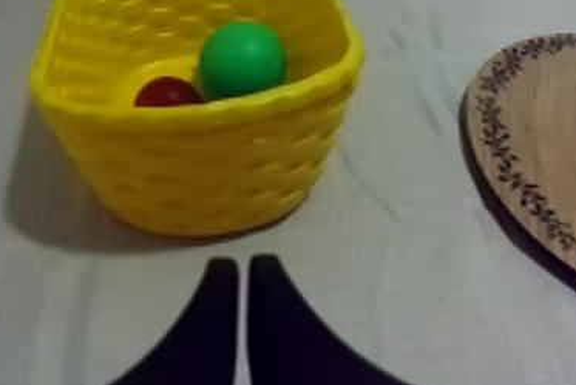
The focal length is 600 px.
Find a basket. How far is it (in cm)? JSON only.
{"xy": [196, 121], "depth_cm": 28.2}
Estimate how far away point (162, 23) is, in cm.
47.6
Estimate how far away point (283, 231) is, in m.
0.359
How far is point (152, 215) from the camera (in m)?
0.333
